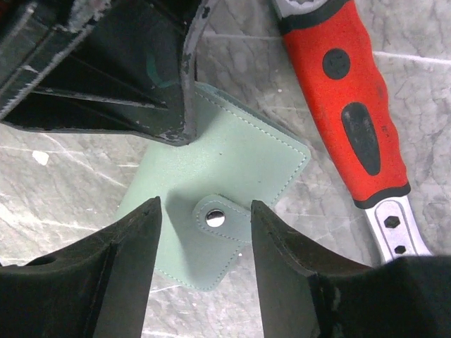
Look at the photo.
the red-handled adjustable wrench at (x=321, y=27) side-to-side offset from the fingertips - Right: 0.053 m
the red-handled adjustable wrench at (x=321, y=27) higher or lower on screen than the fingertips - Higher
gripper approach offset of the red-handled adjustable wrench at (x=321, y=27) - 0.055 m
